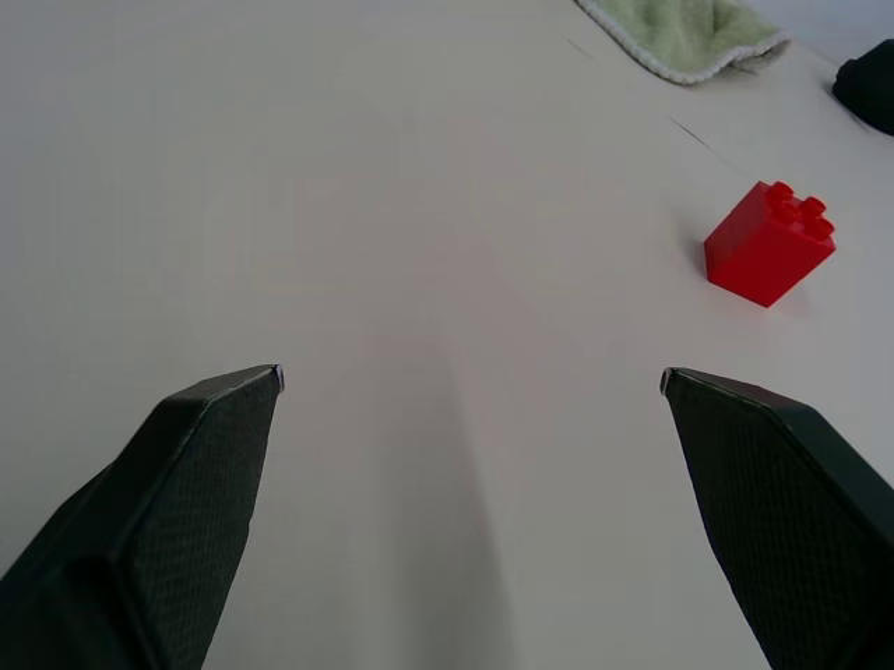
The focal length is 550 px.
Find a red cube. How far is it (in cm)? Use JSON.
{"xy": [770, 240], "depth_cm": 22.7}
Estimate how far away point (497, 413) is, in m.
0.163
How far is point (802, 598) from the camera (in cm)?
6.3
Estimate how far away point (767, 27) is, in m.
0.459
